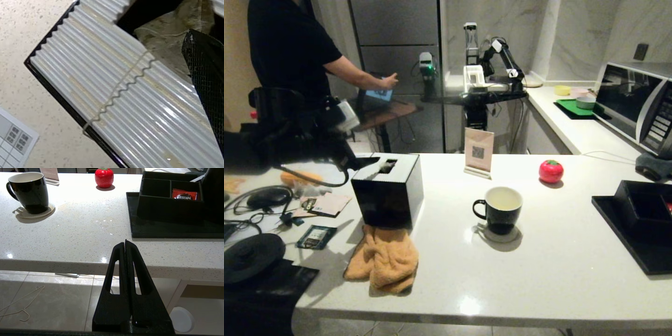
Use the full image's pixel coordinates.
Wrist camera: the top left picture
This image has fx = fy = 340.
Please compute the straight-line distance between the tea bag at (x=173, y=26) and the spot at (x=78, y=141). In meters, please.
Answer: Estimated: 0.201 meters.
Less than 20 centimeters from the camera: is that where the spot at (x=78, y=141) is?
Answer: No.
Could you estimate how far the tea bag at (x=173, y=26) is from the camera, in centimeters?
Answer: 17.5 centimeters.
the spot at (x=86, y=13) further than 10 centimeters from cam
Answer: Yes.
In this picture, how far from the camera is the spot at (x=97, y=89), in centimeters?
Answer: Roughly 18.2 centimeters.
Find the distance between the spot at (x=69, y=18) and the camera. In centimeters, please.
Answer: The spot at (x=69, y=18) sits about 20.2 centimeters away.
